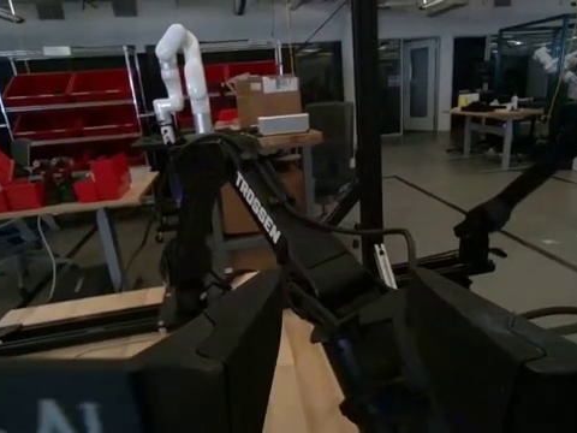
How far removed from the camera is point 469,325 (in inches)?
2.80

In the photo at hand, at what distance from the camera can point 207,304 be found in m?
0.764

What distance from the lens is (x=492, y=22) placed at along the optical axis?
5168mm

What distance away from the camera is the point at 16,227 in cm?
314.2

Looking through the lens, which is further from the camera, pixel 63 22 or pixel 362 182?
pixel 63 22

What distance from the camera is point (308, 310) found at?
1.179 feet

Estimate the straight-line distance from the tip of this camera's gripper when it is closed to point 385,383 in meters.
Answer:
0.243

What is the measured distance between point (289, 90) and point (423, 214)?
1.913 meters

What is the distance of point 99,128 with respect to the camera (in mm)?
4124

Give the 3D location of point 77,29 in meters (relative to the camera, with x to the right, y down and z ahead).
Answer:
(-2.434, -2.165, 4.679)

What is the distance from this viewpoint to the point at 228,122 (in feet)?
9.378

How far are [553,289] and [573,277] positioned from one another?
0.240 metres

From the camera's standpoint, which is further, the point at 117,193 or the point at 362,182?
the point at 117,193

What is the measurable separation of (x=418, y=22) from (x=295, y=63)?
1917 millimetres

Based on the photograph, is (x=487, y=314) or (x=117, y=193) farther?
(x=117, y=193)

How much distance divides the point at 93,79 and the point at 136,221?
153.5 centimetres

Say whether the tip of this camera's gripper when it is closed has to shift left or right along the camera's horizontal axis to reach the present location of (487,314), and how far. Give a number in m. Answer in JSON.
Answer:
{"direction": "right", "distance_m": 0.020}

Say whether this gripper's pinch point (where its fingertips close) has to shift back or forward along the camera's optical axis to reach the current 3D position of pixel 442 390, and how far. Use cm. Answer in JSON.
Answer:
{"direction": "back", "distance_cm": 2.5}

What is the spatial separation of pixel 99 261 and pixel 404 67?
477.0cm

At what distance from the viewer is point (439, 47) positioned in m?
5.337

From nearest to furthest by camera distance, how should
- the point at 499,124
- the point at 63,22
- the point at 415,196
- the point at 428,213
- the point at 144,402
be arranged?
the point at 144,402, the point at 428,213, the point at 415,196, the point at 63,22, the point at 499,124

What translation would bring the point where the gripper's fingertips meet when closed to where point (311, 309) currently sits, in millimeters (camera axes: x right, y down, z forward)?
(4, 66, 248)

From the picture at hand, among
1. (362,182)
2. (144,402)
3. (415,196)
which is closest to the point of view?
(144,402)

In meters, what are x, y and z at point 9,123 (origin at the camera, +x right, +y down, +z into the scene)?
(-2.777, -0.928, 4.071)

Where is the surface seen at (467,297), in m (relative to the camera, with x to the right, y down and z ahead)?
(0.039, 0.018, 0.081)

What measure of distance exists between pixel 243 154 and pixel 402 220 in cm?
336.3

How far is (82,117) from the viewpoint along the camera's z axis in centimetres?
416.1
